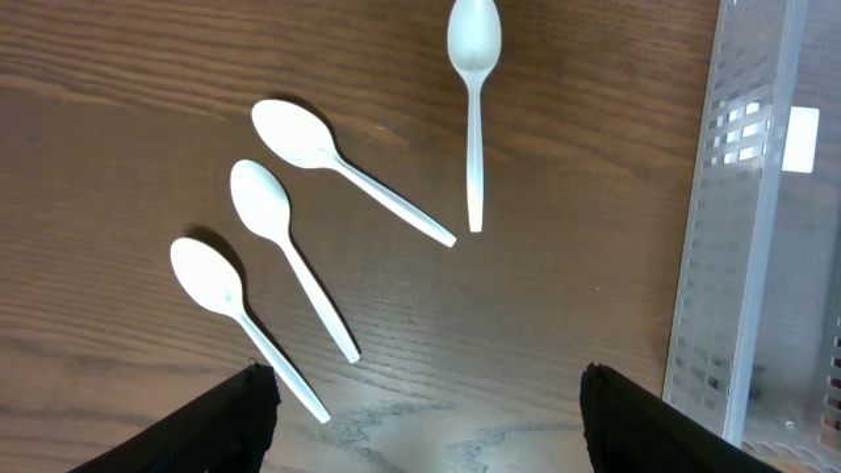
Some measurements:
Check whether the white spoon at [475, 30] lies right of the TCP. Yes
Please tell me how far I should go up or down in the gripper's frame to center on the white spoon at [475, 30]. Up 0.071m
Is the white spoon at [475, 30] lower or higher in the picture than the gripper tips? Higher
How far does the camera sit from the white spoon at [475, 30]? 0.291m
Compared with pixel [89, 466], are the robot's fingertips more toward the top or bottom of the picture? Top
